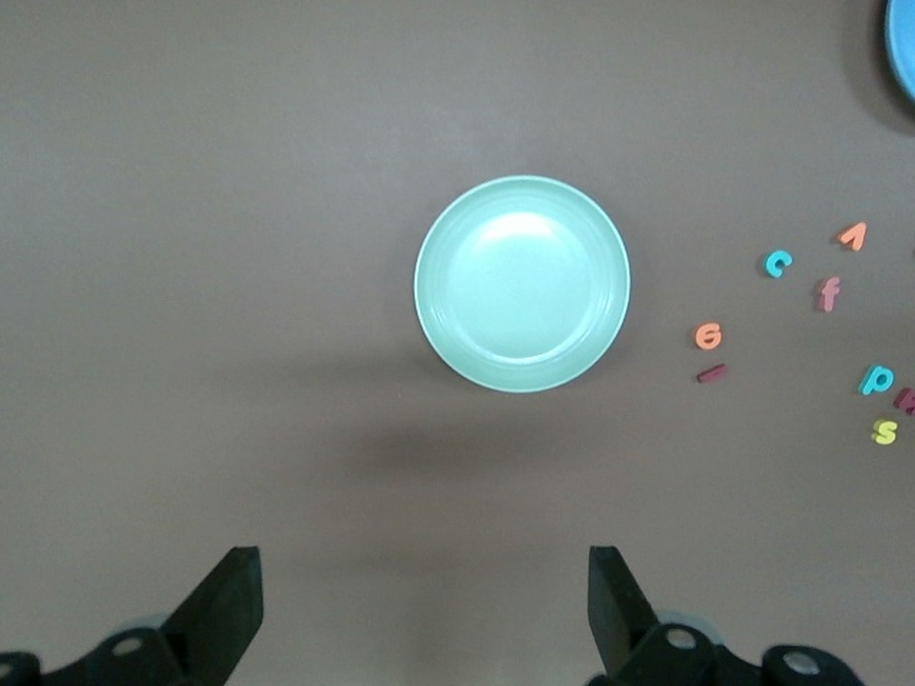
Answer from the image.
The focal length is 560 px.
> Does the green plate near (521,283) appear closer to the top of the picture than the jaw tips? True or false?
True.
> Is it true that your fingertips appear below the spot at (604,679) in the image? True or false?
False.
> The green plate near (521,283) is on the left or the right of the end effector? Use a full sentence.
To center on the green plate near (521,283), the arm must translate right.
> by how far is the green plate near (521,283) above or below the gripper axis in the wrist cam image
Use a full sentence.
The gripper's vertical error to the green plate near (521,283), expressed in its own frame, is 0.092 m up.
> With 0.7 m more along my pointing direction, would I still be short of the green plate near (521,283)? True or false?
False
